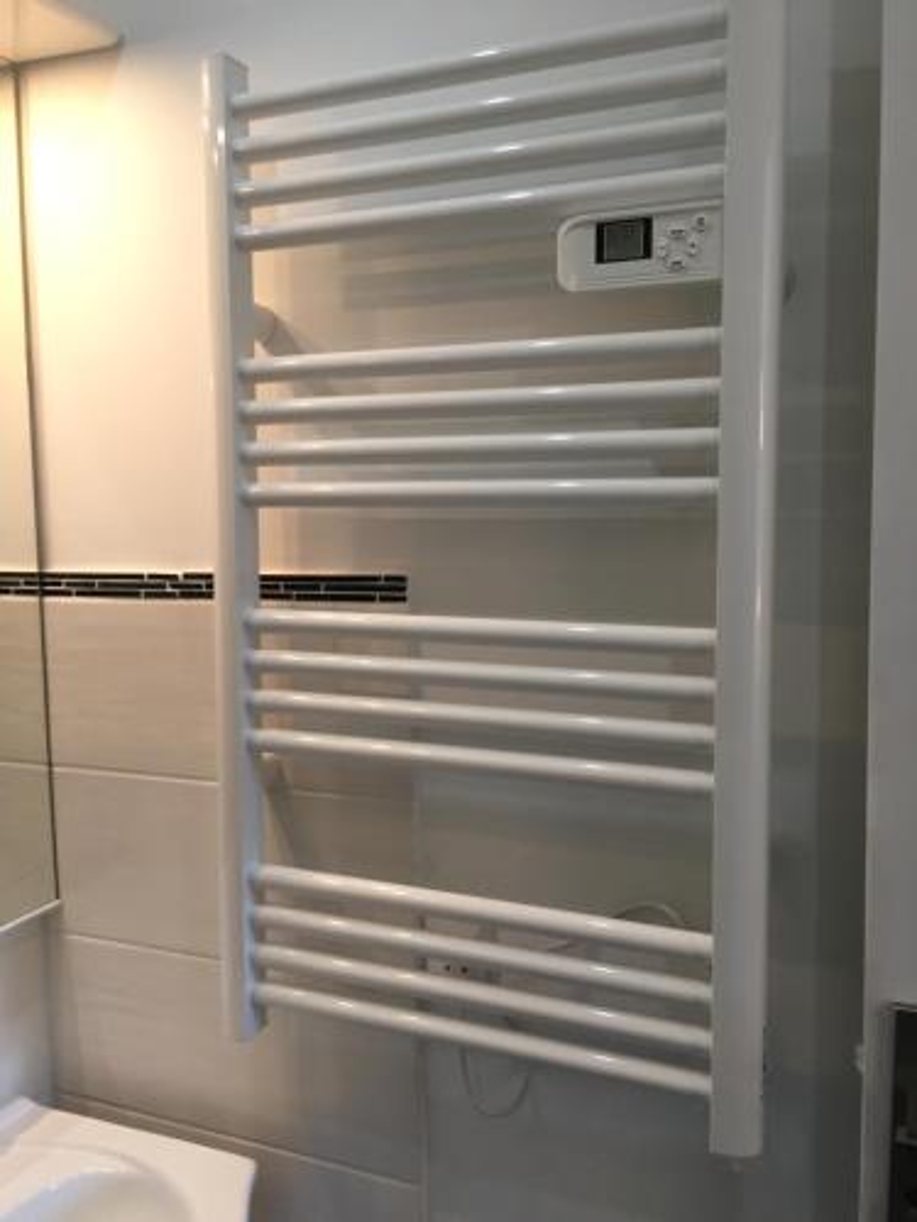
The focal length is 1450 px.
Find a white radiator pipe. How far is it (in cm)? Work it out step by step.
Position in the image: (497, 64)
Opposite edges: (233, 108), (722, 20)
Span in pixels = sqrt((722 - 233)^2 + (108 - 20)^2) = 497 px
True span: about 40.2 cm
Depth = focal length * true span / span in pixels = 1450 * 40.2 / 497 = 117.3 cm
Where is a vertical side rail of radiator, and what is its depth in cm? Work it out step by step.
Position in the image: (235, 556)
Opposite edges: (221, 57), (243, 1032)
Span in pixels = sqrt((243 - 221)^2 + (1032 - 57)^2) = 975 px
True span: about 87.7 cm
Depth = focal length * true span / span in pixels = 1450 * 87.7 / 975 = 130.4 cm
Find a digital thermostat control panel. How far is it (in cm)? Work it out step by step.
Position in the image: (641, 248)
Opposite edges: (558, 257), (722, 235)
Span in pixels = sqrt((722 - 558)^2 + (257 - 235)^2) = 165 px
True span: about 13.5 cm
Depth = focal length * true span / span in pixels = 1450 * 13.5 / 165 = 118.6 cm
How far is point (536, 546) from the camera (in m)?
1.32
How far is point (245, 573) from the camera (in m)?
1.31
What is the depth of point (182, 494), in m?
1.46
